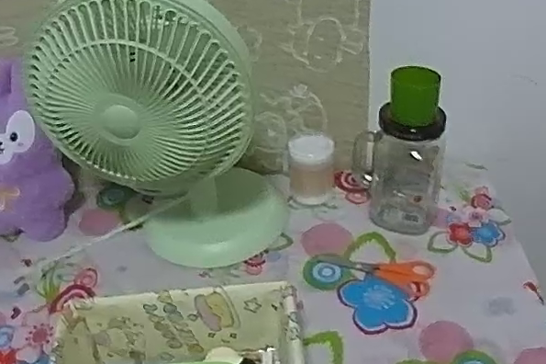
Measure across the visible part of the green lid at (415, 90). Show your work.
Actual size: about 6.3 cm
Opposite edges: (414, 127), (416, 66)
Size in pixels = sqrt((416 - 414)^2 + (127 - 66)^2) = 61 px
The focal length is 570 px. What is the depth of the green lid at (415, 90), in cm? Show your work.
Distance from the camera = focal length * actual size / size in pixels = 570 * 6.3 / 61 = 58.9 cm
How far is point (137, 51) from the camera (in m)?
0.405
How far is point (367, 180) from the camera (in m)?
0.709
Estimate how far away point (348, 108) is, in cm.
70.3
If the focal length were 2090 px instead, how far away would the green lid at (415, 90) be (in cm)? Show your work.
Distance from the camera = focal length * actual size / size in pixels = 2090 * 6.3 / 61 = 215.9 cm
